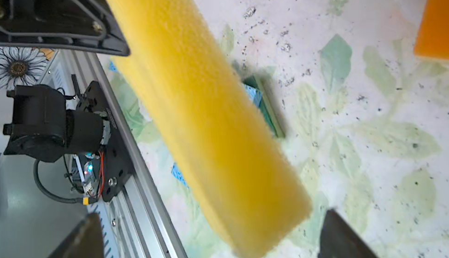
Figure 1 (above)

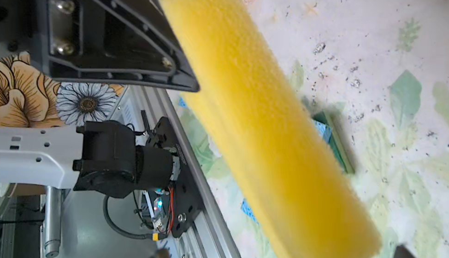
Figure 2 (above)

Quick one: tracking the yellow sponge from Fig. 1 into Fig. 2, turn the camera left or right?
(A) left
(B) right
B
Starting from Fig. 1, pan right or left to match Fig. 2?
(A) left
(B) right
A
